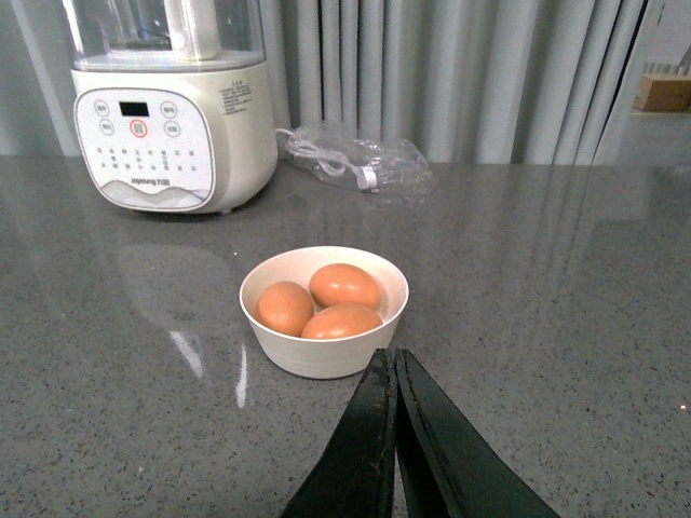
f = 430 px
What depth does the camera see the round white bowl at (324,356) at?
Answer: 0.267 meters
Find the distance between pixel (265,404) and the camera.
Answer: 0.273 meters
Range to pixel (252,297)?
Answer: 0.308 meters
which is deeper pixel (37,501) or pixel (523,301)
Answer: pixel (523,301)
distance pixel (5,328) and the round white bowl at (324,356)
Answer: 0.269 meters
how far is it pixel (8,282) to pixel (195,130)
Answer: 0.229 meters
